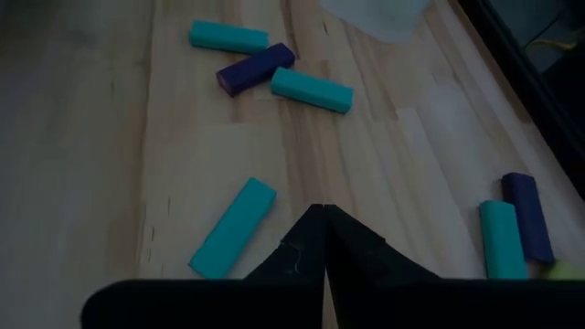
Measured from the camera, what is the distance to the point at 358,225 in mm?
85

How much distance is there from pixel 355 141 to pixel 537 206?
0.160m

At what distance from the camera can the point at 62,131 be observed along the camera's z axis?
235mm

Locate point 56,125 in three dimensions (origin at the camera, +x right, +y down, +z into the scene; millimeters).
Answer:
(-193, -34, 236)

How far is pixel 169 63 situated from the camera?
0.282 meters

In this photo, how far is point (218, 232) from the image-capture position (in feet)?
0.664

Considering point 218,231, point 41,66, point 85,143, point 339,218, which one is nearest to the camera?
point 339,218

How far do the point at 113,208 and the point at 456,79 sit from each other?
1.162 feet

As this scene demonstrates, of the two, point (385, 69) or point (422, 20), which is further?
point (422, 20)

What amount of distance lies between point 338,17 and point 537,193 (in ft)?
0.904

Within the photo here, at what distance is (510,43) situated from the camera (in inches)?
13.57

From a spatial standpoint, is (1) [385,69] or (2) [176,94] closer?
(2) [176,94]

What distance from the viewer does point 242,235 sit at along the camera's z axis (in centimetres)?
20.4

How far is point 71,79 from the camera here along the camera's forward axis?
25.9 centimetres

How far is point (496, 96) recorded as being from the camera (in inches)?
12.68

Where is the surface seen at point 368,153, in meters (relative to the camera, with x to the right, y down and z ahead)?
(0.066, -0.012, 0.264)

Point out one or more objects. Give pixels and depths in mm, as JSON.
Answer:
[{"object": "cyan oblong block", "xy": [232, 227], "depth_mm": 205}]

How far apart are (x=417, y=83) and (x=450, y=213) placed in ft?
0.474
